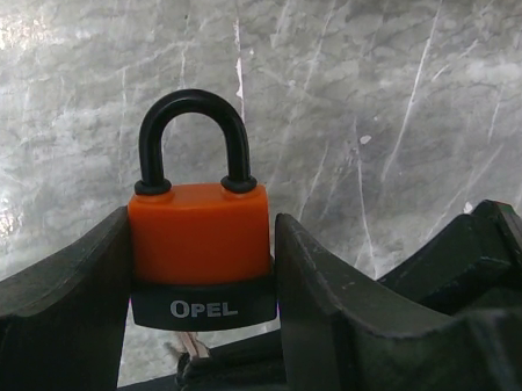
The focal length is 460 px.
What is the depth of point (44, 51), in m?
0.232
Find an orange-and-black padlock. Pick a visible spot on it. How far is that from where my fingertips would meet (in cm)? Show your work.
Where the fingertips would meet: pixel (208, 220), depth ≈ 14.9 cm
Orange-and-black padlock: pixel (203, 279), depth ≈ 13.4 cm
Forward = object depth - fingertip depth = 13.4 - 14.9 = -1.5 cm
Right of the fingertips ≈ -0.1 cm
Down from the fingertips ≈ 1.5 cm
Total distance = sqrt(forward^2 + right^2 + down^2) = sqrt((-1.5)^2 + (-0.1)^2 + 1.5^2) = 2.1 cm
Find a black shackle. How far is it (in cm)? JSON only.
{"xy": [194, 100], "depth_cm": 12.8}
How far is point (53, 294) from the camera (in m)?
0.079
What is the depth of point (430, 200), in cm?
32.4
